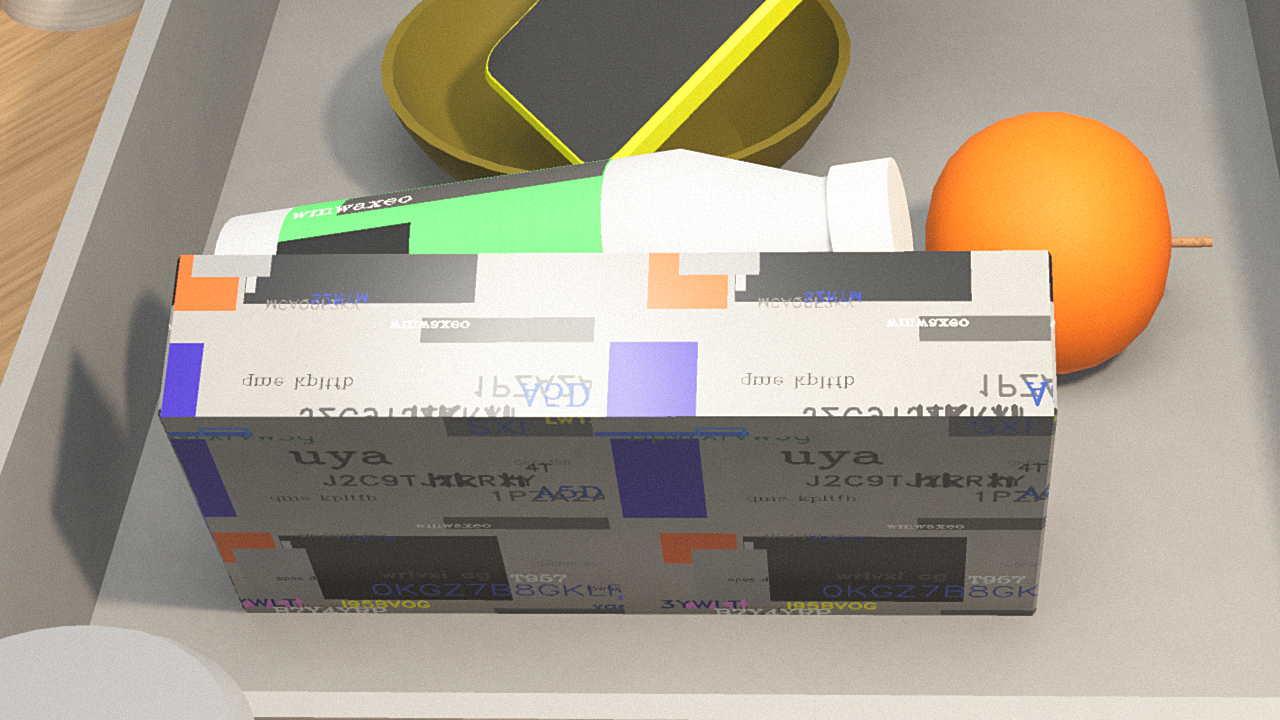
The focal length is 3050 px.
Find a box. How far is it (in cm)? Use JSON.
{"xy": [619, 430], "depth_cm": 61.0}
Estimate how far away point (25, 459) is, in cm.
64.2
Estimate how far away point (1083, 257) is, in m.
0.71
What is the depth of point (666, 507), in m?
0.64
